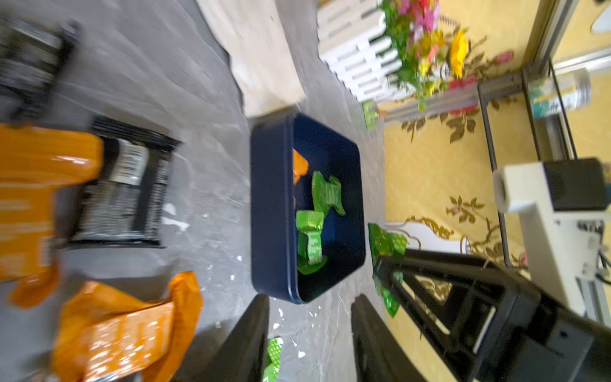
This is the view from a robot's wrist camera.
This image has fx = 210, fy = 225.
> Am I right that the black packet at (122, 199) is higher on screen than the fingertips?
yes
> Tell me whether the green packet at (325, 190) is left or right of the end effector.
right
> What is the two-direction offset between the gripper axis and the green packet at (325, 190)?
30 mm right; 67 mm down
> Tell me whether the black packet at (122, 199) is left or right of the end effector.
left
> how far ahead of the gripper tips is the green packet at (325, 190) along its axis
230 mm
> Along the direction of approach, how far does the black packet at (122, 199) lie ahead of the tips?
53 mm
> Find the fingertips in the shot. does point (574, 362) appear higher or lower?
lower
